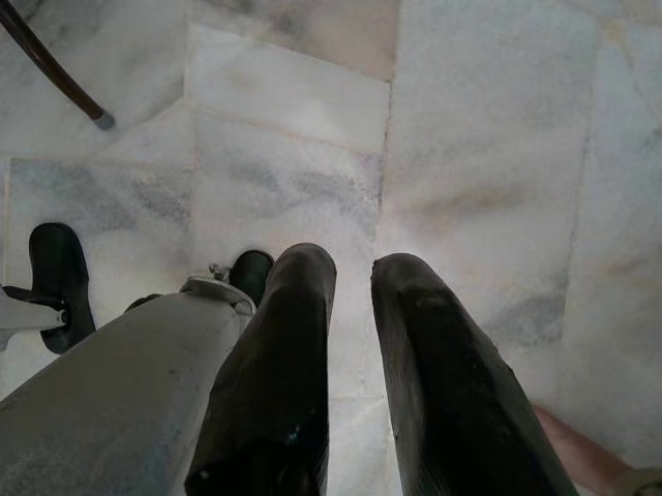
**What's the distance from my viewpoint to the spot at pixel (371, 58)?**
I'd estimate 63.8 centimeters.

**What's the depth of the spot at pixel (317, 49) in this frame?**
Depth: 63.2 centimeters.

**Depth of the spot at pixel (200, 153) from the viewer?**
Looks like 62.9 centimeters.

**Tell me if the spot at pixel (633, 181) is beyond 30 centimeters from the camera.**
yep

**Is the spot at pixel (25, 272) more than 200 centimeters from where the picture was taken?**
nope

